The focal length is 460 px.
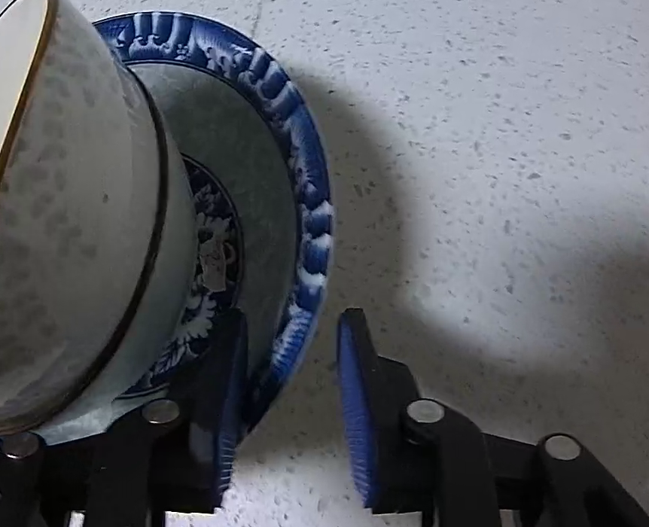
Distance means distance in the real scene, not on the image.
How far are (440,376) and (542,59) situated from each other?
144 mm

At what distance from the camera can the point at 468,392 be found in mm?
149

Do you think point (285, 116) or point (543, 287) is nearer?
point (285, 116)

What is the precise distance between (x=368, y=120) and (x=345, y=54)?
37 millimetres

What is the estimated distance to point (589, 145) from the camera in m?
0.166

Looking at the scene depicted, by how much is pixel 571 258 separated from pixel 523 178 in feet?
0.120

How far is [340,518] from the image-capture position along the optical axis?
5.60 inches

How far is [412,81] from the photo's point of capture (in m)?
0.182

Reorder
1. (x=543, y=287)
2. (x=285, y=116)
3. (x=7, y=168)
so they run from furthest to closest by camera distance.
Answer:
(x=543, y=287)
(x=285, y=116)
(x=7, y=168)

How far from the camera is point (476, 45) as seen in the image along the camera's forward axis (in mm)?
184

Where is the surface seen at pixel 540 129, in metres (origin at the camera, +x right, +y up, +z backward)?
(0.090, 0.052, -0.170)

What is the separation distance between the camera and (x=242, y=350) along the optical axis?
4.30 inches

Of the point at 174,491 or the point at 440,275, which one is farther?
the point at 440,275

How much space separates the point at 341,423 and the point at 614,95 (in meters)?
0.179

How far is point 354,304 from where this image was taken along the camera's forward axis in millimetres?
161

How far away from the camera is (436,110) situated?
178 mm

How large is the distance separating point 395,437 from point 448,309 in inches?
3.26

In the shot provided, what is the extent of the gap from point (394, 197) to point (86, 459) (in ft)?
0.441

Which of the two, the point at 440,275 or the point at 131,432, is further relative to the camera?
the point at 440,275

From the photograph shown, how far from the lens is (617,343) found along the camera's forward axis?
145 millimetres

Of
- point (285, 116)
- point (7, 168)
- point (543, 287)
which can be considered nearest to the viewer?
point (7, 168)

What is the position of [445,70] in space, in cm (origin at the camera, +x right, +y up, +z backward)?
(5.4, 8.1, -18.2)

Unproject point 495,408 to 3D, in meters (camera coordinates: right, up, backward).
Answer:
(0.059, -0.051, -0.146)
